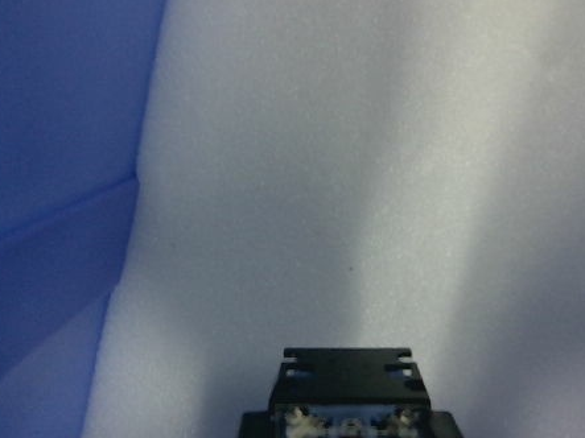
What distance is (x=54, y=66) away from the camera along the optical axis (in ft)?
0.38

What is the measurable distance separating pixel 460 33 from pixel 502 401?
109 millimetres

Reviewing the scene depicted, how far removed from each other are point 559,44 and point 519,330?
8.2 centimetres

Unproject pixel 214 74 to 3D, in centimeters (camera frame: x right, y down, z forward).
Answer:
(-2.1, -4.0, 16.9)

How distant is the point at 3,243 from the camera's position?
10.9 centimetres

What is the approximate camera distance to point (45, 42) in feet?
0.36

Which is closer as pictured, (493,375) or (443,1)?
(443,1)

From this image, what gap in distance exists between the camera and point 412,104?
0.552 feet

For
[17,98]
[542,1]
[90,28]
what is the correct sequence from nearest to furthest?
[17,98], [90,28], [542,1]

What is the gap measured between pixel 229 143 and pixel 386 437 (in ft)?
0.29

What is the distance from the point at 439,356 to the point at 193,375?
0.246 feet

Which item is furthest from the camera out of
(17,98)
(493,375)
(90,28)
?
(493,375)

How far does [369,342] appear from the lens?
184 millimetres

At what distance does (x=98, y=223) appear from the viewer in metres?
0.15

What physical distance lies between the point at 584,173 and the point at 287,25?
91mm

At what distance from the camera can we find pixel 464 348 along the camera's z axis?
18.3 cm

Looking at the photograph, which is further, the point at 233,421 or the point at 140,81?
the point at 233,421

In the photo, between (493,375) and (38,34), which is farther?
(493,375)

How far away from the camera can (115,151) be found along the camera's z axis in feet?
0.52

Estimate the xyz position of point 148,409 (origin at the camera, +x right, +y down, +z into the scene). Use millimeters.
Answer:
(-45, 59, 191)

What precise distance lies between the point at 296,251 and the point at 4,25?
10.3 cm

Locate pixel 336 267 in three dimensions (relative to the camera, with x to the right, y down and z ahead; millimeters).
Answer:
(13, 14, 179)

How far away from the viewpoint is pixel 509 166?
0.17 meters
